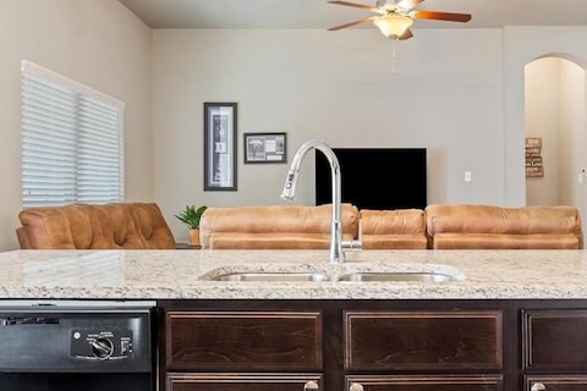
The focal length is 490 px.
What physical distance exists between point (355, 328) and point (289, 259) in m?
0.53

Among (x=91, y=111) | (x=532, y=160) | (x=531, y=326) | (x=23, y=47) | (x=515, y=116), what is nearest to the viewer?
(x=531, y=326)

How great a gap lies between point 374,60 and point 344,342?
479 cm

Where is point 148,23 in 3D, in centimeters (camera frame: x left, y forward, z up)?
(156, 547, 187)

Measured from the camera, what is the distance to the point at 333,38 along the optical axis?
215 inches

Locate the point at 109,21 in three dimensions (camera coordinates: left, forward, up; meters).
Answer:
(1.65, 4.57, 1.57)

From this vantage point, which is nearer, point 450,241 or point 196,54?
point 450,241

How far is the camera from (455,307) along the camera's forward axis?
1059 mm

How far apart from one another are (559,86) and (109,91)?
5.49m

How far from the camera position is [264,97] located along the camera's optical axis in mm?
5547

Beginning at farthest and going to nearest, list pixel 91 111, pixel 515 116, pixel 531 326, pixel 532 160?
1. pixel 532 160
2. pixel 515 116
3. pixel 91 111
4. pixel 531 326

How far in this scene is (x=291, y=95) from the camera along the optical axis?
18.1 feet

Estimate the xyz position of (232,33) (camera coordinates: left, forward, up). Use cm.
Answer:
(67, 558, 182)

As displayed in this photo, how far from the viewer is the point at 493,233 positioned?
2592mm

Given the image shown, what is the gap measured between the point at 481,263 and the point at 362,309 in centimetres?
53

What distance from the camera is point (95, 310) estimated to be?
3.62ft

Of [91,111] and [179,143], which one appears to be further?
[179,143]

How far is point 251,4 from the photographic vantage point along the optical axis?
4766 millimetres

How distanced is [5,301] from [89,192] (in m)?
3.25

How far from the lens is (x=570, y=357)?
1.02 m

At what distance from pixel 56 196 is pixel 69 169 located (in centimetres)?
26

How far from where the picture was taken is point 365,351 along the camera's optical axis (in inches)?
42.3
